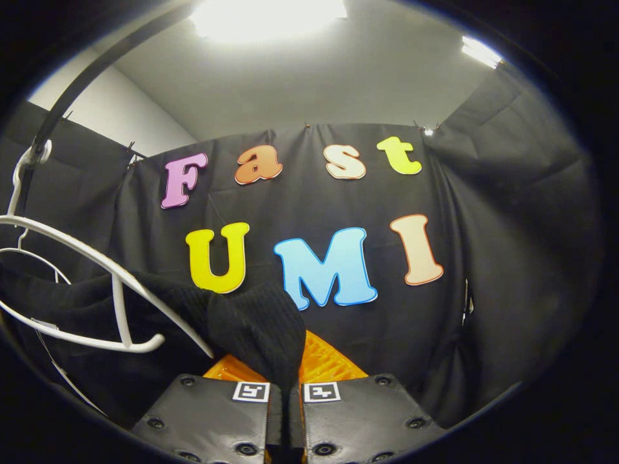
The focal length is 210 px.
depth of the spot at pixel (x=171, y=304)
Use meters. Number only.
0.120
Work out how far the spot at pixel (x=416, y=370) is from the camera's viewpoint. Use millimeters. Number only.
545
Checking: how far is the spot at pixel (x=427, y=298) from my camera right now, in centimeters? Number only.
63.7
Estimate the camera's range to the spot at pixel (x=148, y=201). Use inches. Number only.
33.7
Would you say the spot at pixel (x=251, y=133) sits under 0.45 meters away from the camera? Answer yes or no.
No
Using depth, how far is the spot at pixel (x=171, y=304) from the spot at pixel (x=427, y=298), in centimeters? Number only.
78.0
